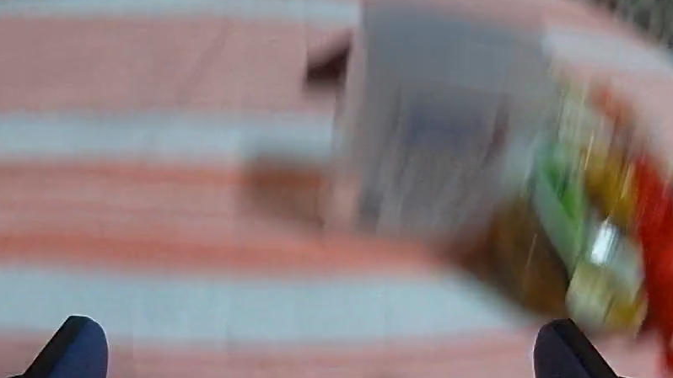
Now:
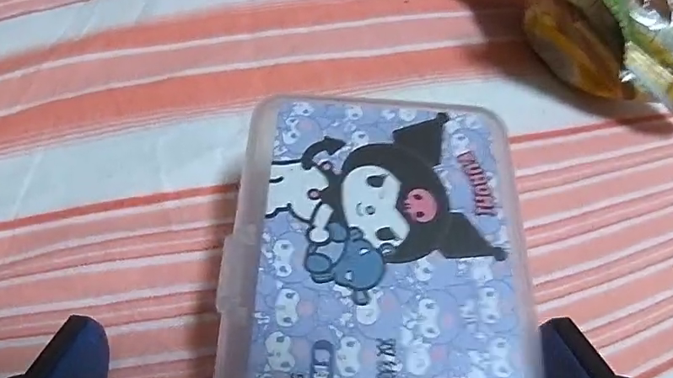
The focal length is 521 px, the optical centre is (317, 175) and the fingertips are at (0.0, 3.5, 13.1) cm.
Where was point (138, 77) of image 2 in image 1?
[132, 220]
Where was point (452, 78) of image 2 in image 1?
[409, 279]
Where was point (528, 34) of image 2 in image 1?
[490, 243]
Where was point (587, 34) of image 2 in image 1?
[542, 253]
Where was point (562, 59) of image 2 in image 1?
[513, 274]
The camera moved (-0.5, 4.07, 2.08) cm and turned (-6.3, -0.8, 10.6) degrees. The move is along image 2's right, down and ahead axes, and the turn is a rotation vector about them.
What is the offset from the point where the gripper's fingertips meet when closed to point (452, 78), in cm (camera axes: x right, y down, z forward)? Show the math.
In image 1: (409, 279)
Lens distortion: small
With the camera's turn undone = (409, 279) rotated by (6.3, 0.8, -10.6) degrees = (427, 202)
Parallax in y = 202 − 78 = 124 px
Pixels from centre = 202 − 175 = 27 px
Depth = (focal length × move down − pixels from centre × move ahead) / parallax = (521 × 4.07 − 27 × 2.08) / 124 = (2120.47 − 56.16) / 124 = 2064.31 / 124 = 16.6 cm
Right of the camera ≈ 4.5 cm
Down from the camera ≈ -3.2 cm
Offset = (right, down, depth) − fingertips = (4.5, -3.2, 16.6) − (0.0, 3.5, 13.1) = (4.5, -6.7, 3.5) cm
Is that point where the fingertips would close? no
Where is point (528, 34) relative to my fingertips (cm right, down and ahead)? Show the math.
In image 1: (490, 243)
Lens distortion: too large to triangulate
Depth ≈ 17.0 cm
Right of the camera ≈ 7.5 cm
Down from the camera ≈ -5.1 cm
Offset = (right, down, depth) − fingertips = (7.5, -5.1, 17.0) − (0.0, 3.5, 13.1) = (7.5, -8.6, 3.9) cm
Is that point where the fingertips would close? no
